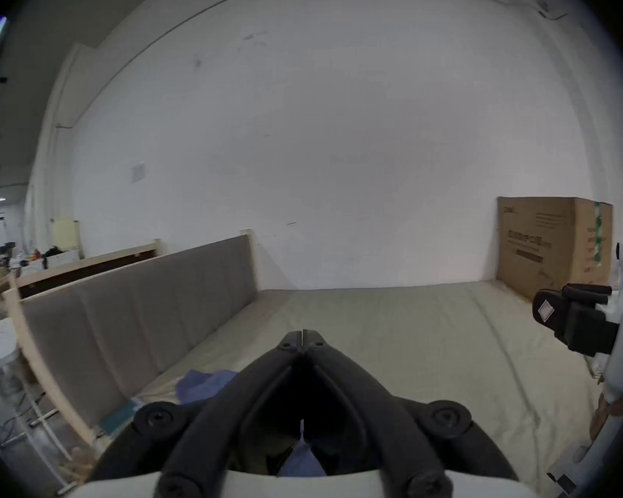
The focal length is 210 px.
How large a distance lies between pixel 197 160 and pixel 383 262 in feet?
4.424

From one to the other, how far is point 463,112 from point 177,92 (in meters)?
2.014

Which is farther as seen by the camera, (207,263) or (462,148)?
(462,148)

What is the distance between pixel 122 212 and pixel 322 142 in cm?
189.2

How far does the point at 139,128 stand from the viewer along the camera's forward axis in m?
1.228

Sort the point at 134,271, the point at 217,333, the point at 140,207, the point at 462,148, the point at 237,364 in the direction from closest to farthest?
the point at 134,271, the point at 237,364, the point at 217,333, the point at 462,148, the point at 140,207

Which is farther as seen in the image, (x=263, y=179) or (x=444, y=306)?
(x=263, y=179)

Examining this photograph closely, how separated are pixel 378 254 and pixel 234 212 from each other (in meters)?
0.880

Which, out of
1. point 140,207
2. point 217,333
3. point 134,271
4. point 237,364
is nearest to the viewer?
point 134,271

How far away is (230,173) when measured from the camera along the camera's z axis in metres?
1.175

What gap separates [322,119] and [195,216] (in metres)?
1.020

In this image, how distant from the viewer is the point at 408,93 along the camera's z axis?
2.930 feet

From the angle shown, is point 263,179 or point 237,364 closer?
point 237,364

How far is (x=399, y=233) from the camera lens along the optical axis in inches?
42.03

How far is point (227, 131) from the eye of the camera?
3.685 ft

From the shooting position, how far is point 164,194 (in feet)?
4.249

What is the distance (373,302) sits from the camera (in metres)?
0.959

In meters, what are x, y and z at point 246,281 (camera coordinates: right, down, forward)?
(-0.348, 0.173, 1.079)

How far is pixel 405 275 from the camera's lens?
1.100 meters

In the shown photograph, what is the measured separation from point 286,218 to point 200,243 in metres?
0.641

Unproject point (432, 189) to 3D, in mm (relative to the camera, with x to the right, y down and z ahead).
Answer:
(657, -321, 989)

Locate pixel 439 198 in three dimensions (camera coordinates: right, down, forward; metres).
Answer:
(0.701, -0.271, 0.989)

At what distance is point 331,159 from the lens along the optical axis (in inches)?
41.79
